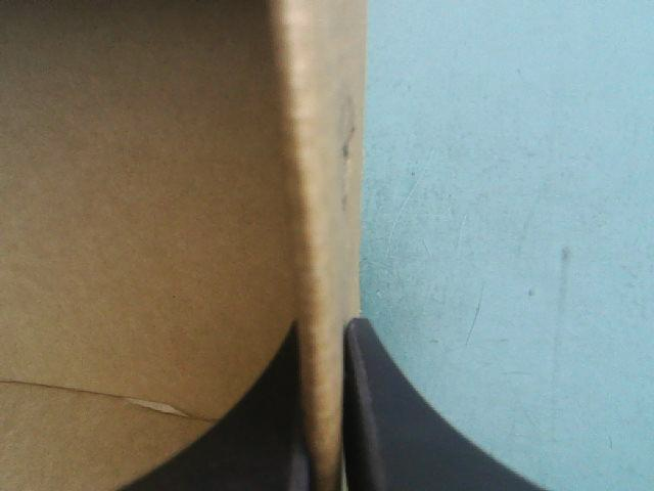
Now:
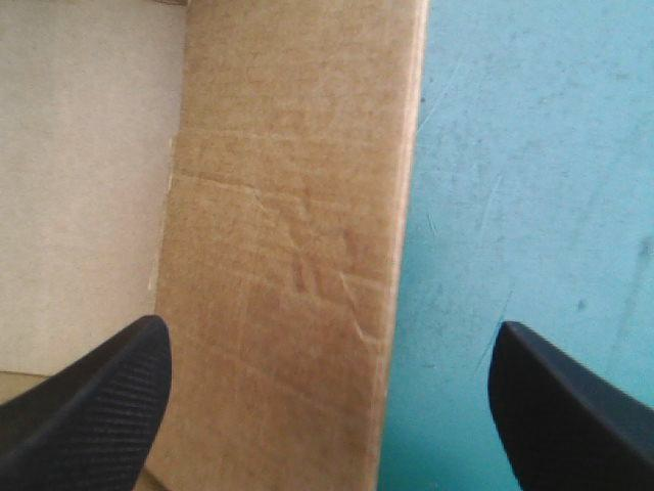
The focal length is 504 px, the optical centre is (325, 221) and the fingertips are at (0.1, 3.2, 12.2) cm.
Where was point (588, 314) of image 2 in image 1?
[536, 299]
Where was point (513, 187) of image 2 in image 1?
[475, 221]
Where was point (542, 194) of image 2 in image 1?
[493, 225]
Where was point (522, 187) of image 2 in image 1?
[480, 221]
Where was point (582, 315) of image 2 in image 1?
[532, 300]
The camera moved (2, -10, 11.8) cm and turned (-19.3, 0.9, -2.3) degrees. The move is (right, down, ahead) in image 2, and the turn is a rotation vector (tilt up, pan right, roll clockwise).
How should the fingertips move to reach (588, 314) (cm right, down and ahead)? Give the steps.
Match in image 1: (536, 299)
Lens distortion: small
Without the rotation = (536, 299) rotated by (19.3, -0.9, 2.3) degrees = (527, 136)
Disparity in y = 136 - 314 = -178 px
Pixels from centre = 136 - 221 = -85 px
Depth = (focal length · move down - pixels from centre · move ahead) / disparity = (504 · (-10) - (-85) · 11.8) / (-178) = (-5040 - (-1003)) / (-178) = -4037 / (-178) = 22.7 cm
Right of the camera ≈ 11.7 cm
Down from the camera ≈ 4.1 cm
Offset = (right, down, depth) - fingertips = (11.7, 4.1, 22.7) - (0.1, 3.2, 12.2) = (11.6, 0.9, 10.5) cm
Would closing now pinch that exact spot? no
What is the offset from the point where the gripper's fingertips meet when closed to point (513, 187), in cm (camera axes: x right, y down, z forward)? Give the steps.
Match in image 1: (475, 221)
Lens distortion: small
Without the rotation = (475, 221) rotated by (19.3, -0.9, 2.3) degrees = (478, 51)
Disparity in y = 51 - 187 = -136 px
Pixels from centre = 51 - 221 = -170 px
Depth = (focal length · move down - pixels from centre · move ahead) / disparity = (504 · (-10) - (-170) · 11.8) / (-136) = (-5040 - (-2006)) / (-136) = -3034 / (-136) = 22.3 cm
Right of the camera = (x - centre x) · depth / focal length = (513 - 325) · 22.3 / 504 = 8.3 cm
Down from the camera = (y - centre y) · depth / focal length = (187 - 221) · 22.3 / 504 = -1.5 cm
Offset = (right, down, depth) - fingertips = (8.3, -1.5, 22.3) - (0.1, 3.2, 12.2) = (8.2, -4.7, 10.1) cm
Would closing now pinch that exact spot? no
